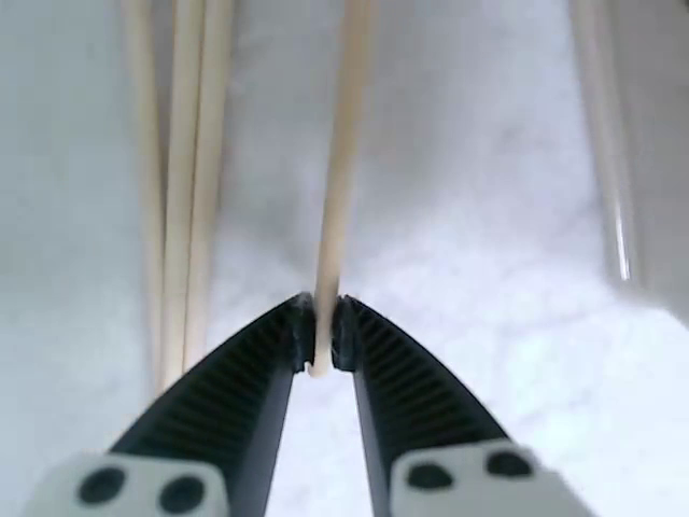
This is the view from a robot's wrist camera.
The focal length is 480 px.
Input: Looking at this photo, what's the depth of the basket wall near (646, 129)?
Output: 5.1 in.
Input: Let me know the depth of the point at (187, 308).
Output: 5.6 in.
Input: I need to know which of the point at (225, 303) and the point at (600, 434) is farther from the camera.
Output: The point at (600, 434).
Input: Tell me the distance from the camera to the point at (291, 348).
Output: 4.7 in.
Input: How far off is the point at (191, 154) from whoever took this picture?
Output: 5.0 in.
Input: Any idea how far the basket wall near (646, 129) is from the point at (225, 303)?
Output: 5.0 in.
